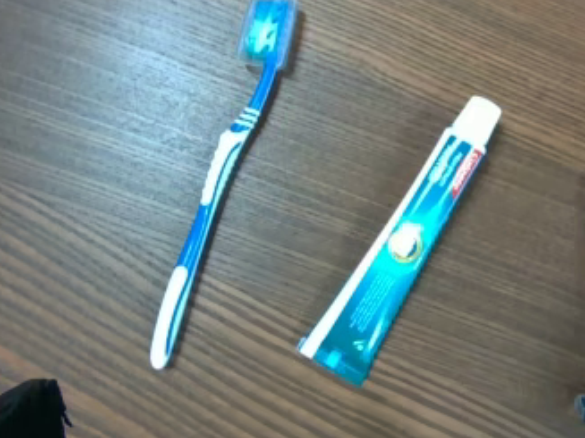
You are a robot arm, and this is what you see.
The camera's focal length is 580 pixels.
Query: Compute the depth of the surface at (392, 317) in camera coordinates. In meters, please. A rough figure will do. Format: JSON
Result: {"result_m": 0.27}
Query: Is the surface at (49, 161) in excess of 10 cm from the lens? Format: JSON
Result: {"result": true}
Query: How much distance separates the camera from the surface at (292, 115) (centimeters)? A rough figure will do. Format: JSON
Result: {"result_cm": 28}
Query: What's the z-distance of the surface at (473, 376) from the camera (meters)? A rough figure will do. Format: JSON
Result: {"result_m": 0.27}
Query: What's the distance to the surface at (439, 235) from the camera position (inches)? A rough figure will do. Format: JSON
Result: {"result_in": 10}
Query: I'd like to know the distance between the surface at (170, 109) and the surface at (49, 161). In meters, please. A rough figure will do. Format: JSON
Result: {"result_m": 0.06}
